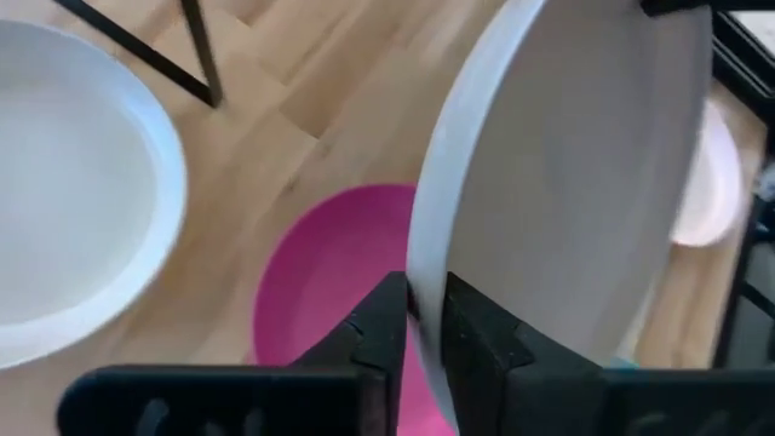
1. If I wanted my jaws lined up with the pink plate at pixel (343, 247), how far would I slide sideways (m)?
0.05 left
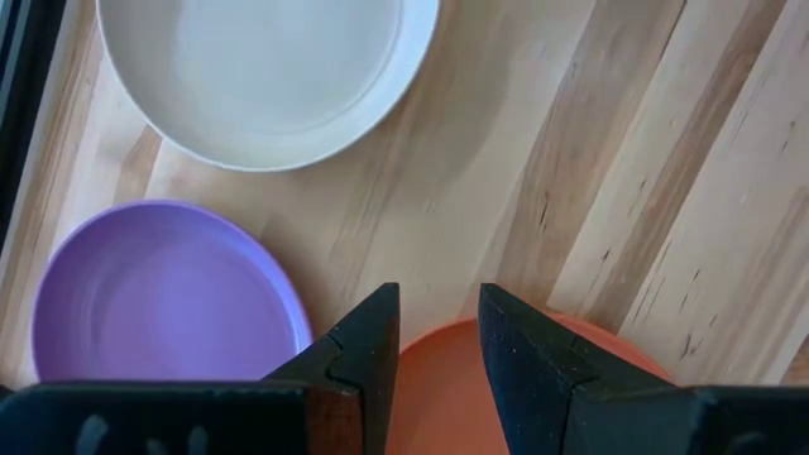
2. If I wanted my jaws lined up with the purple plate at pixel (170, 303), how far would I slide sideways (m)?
0.17 left
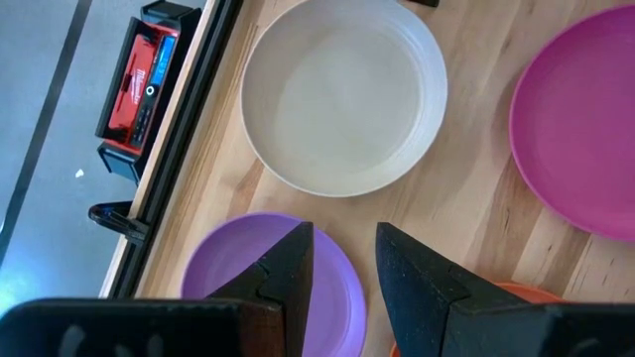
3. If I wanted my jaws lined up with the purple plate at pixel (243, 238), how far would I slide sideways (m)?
0.09 left
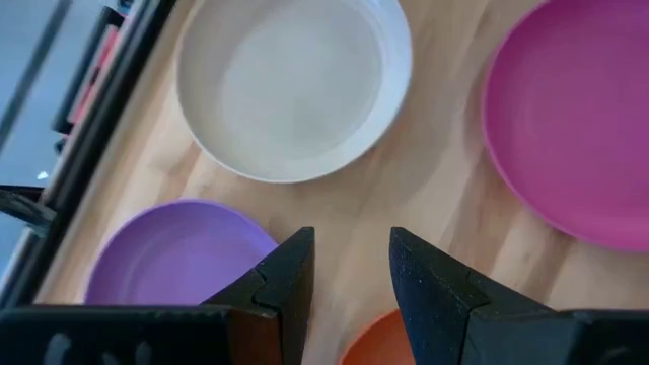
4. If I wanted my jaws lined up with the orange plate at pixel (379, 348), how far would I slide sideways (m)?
0.03 right
